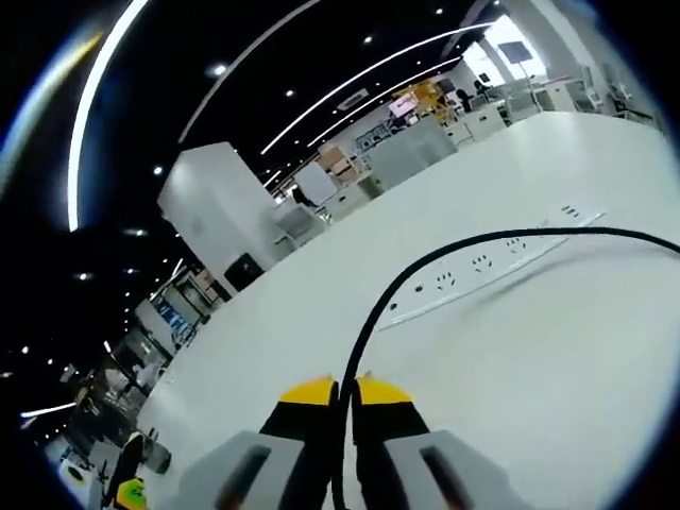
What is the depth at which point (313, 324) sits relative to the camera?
12.63 inches

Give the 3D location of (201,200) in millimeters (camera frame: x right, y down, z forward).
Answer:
(-1736, -858, 2256)

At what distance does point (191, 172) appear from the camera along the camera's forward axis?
81.99 inches

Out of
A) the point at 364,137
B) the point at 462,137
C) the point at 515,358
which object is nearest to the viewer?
the point at 515,358

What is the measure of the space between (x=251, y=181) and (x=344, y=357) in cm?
330.2

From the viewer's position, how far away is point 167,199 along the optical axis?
2.302 metres

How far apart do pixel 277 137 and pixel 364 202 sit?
368.0 centimetres

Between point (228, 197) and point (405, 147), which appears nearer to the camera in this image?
point (405, 147)

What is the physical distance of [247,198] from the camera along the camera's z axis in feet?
8.840

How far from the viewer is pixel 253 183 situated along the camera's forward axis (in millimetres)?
2918

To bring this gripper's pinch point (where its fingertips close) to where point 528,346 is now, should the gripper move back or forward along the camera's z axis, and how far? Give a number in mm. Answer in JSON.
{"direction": "back", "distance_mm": 25}

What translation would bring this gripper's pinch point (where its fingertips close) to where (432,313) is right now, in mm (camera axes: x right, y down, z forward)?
(70, -16, 64)

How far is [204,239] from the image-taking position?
2541 mm

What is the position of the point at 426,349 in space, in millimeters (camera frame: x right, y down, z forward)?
(67, 64, 165)

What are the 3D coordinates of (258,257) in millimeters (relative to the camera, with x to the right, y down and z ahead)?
(-1017, -153, 2569)

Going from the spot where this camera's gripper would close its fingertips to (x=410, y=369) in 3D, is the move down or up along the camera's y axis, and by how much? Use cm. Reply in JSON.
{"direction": "down", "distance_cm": 2.3}

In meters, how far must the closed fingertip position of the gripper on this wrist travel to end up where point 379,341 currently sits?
0.086

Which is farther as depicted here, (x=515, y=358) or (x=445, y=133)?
(x=445, y=133)

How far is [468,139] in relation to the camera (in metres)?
1.514

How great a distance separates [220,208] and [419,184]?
243.1 cm

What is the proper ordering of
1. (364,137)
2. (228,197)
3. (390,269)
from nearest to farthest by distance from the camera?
(390,269) → (228,197) → (364,137)

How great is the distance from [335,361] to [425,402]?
0.116m

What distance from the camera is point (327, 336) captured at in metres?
0.273

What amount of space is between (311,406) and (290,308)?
36.7cm

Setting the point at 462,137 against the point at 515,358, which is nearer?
the point at 515,358

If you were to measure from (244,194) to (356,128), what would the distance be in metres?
3.342

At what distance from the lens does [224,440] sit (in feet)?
0.671
